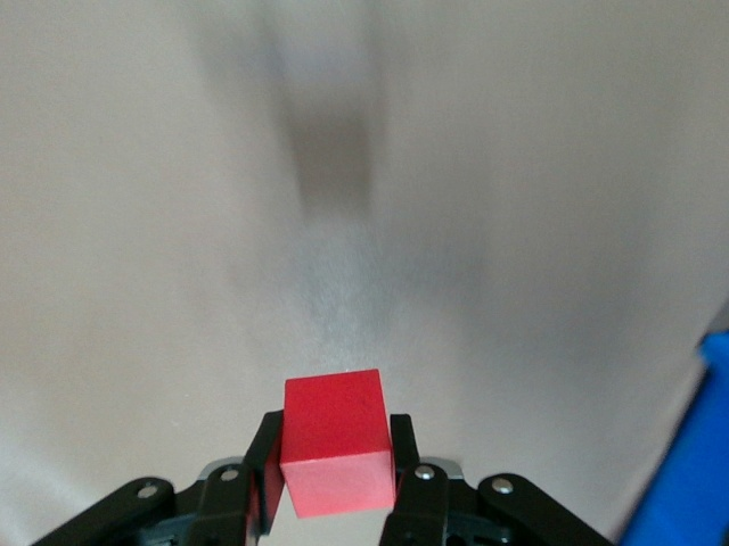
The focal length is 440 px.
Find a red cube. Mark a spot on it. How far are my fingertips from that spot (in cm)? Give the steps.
Where the fingertips would meet: pixel (338, 435), depth: about 16.4 cm
Red cube: pixel (335, 440), depth: about 13.9 cm
Ahead = object depth - fingertip depth = 13.9 - 16.4 = -2.5 cm
Right of the fingertips: about 0.1 cm
Down from the fingertips: about -0.7 cm
Straight-line distance = sqrt(ahead^2 + right^2 + down^2) = sqrt((-2.5)^2 + 0.1^2 + (-0.7)^2) = 2.6 cm
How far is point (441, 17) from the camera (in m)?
0.186
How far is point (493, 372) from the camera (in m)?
0.299
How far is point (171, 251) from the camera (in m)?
0.232
